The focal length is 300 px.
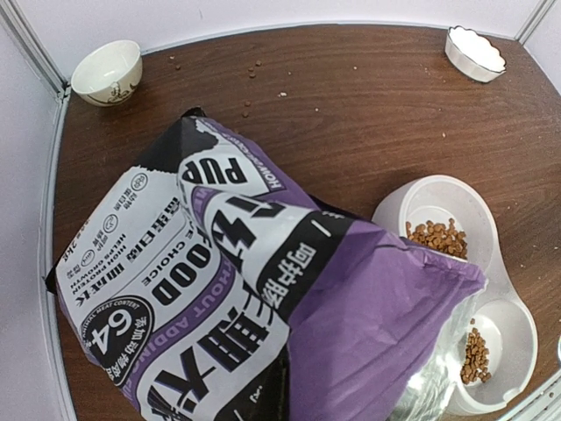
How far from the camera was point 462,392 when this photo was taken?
0.23 metres

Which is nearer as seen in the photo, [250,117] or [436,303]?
[436,303]

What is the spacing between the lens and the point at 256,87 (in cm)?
40.7

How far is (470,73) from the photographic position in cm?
44.5

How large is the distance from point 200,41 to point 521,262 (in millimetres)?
633

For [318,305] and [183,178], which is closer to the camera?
[318,305]

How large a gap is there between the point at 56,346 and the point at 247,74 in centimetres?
46.9

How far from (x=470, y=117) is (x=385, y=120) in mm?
173

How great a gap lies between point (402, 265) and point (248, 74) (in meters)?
0.41

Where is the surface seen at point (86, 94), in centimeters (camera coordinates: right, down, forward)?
(-28.0, -17.4, 31.9)

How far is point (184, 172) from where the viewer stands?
0.523 ft

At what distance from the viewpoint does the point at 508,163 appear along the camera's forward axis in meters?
0.39

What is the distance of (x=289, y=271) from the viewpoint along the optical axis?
9.3 cm

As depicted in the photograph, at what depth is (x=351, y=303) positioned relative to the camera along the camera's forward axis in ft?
0.26

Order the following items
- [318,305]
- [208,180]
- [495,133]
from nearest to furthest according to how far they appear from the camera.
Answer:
[318,305]
[208,180]
[495,133]

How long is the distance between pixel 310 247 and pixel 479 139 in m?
0.46

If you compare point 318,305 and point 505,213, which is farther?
point 505,213

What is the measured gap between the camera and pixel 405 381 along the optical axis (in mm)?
71

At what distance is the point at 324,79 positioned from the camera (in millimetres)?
420

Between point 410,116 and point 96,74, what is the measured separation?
0.50 meters

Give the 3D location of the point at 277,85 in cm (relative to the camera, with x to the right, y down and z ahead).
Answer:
(-1.6, -20.0, 40.9)

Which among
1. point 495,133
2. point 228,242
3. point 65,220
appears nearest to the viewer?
point 228,242

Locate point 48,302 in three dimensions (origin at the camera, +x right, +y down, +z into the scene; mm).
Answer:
(-311, 107, 287)
